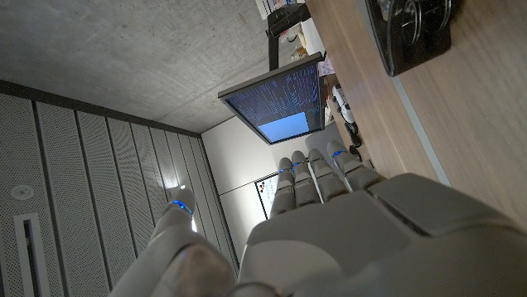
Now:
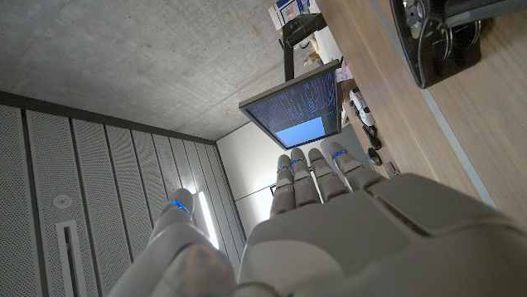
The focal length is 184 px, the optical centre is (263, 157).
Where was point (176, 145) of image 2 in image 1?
[157, 136]
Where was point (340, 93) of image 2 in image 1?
[323, 88]
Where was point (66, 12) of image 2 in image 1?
out of view
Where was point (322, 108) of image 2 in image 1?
[305, 103]
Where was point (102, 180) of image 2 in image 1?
[71, 170]
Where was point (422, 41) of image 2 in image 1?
[391, 20]
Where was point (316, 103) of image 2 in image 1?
[298, 97]
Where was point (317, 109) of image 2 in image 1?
[300, 103]
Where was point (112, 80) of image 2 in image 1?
[83, 61]
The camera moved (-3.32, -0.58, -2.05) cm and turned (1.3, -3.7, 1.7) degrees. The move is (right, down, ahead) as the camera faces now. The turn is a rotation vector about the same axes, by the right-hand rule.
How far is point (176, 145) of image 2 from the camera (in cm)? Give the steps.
Same point in image 1: (157, 136)
Lens distortion: small
Without the rotation = (157, 136) rotated by (-1.3, 3.7, -1.7) degrees = (172, 144)
Disparity in x = 172 - 176 = -4 px, too small to triangulate
Depth by eye ≈ 196.7 cm
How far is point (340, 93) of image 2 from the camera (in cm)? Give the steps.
Same point in image 1: (323, 88)
Lens distortion: small
Without the rotation = (323, 88) rotated by (-1.3, 3.7, -1.7) degrees = (334, 89)
Disparity in x = 334 - 340 = -6 px, too small to triangulate
Depth by eye ≈ 72.4 cm
